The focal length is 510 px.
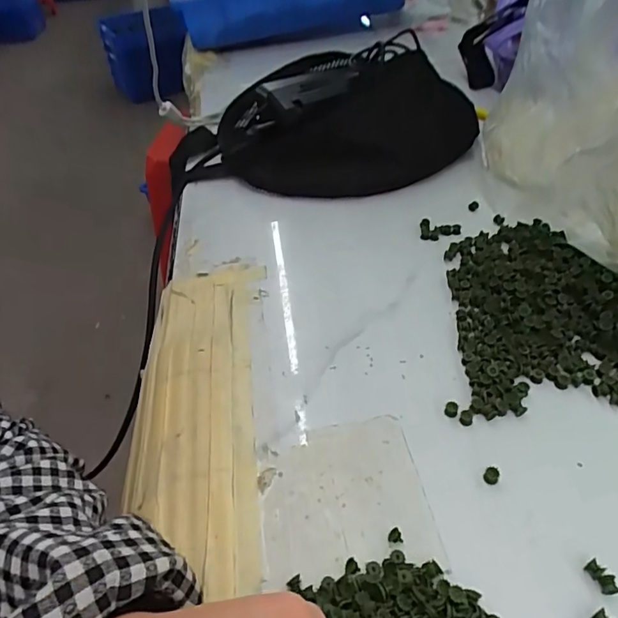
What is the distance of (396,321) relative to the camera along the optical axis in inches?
14.22

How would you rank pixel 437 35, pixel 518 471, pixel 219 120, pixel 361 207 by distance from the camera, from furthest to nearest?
pixel 437 35, pixel 219 120, pixel 361 207, pixel 518 471

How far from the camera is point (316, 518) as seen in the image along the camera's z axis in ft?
0.862

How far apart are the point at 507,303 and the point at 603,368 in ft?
0.228

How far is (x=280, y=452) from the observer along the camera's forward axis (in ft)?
0.953

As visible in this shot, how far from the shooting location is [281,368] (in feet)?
1.093

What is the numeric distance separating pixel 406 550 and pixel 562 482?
0.091 metres

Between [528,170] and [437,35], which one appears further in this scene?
[437,35]

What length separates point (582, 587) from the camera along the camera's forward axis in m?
0.230

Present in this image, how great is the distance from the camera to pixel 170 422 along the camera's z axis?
0.984ft

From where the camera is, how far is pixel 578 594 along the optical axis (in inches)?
8.98

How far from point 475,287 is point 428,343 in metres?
0.059

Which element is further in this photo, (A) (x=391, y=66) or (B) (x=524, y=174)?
(A) (x=391, y=66)

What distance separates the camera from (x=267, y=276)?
1.310 feet

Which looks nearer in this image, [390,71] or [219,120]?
[390,71]

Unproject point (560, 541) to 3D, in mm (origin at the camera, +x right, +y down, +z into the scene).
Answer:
(120, 111, 245)

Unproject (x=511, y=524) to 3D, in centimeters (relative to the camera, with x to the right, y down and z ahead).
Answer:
(10.0, 10.6, 25.3)

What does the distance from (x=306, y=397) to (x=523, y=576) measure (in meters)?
0.146

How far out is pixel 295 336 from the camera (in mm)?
355

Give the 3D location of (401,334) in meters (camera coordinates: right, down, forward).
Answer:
(0.063, 0.017, 0.351)

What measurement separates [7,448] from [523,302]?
32.8 centimetres

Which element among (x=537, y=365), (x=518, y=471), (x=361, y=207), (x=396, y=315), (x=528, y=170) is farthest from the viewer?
(x=361, y=207)

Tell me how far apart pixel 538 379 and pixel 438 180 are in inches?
9.22
